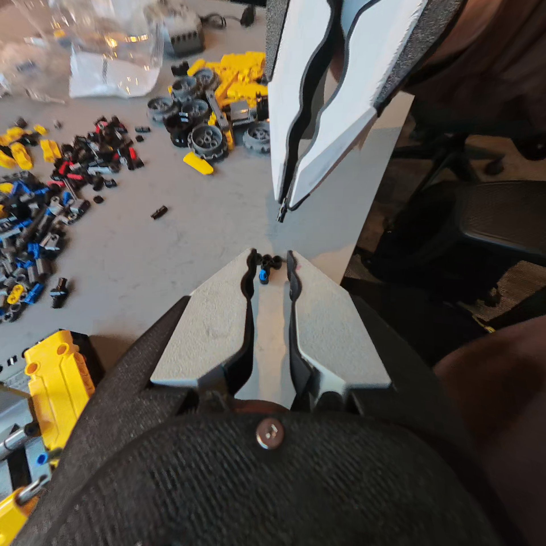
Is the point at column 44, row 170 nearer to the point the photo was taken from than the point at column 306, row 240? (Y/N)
N.

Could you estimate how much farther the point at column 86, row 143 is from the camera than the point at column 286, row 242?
47 millimetres.

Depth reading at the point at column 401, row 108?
271 millimetres.

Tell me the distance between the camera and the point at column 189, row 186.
228 millimetres.

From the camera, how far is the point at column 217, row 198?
221 millimetres.

